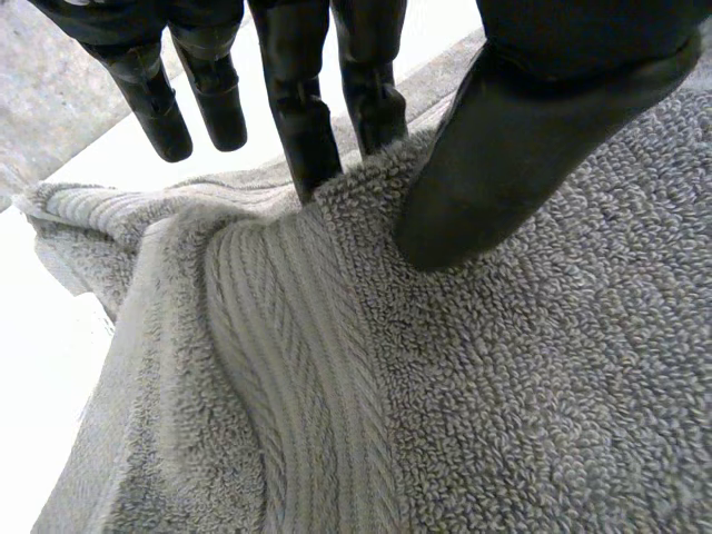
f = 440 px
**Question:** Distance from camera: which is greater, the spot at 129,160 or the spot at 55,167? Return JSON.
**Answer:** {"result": "spot at 55,167"}

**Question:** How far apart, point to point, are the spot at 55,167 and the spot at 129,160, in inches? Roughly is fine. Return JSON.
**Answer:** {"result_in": 6}

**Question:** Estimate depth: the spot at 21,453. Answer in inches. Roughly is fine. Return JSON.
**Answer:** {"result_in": 10}

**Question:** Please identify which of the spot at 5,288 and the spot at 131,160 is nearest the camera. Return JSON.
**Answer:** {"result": "spot at 5,288"}

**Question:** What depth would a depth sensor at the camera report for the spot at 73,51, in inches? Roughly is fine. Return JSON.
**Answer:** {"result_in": 22}

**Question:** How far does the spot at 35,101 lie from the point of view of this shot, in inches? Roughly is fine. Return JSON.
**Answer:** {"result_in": 21}

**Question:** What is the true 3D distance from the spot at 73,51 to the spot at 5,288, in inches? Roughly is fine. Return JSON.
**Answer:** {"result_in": 14}

